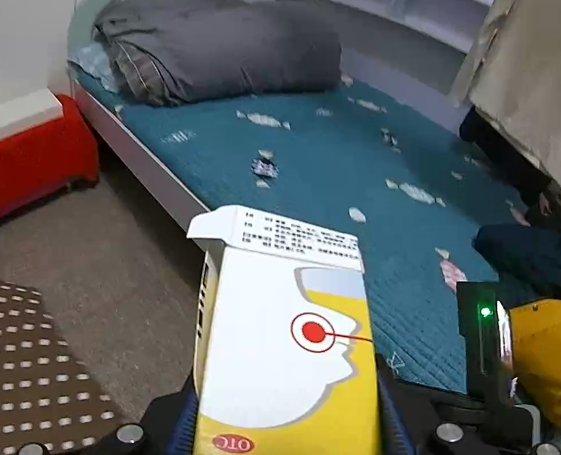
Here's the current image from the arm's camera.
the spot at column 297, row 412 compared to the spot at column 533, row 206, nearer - the spot at column 297, row 412
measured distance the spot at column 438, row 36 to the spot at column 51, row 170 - 161 cm
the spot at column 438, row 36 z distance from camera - 120 cm
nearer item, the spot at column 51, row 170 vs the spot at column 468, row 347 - the spot at column 468, row 347
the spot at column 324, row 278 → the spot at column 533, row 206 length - 118 cm
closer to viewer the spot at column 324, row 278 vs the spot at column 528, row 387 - the spot at column 324, row 278
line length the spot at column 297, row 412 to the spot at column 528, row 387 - 58 cm
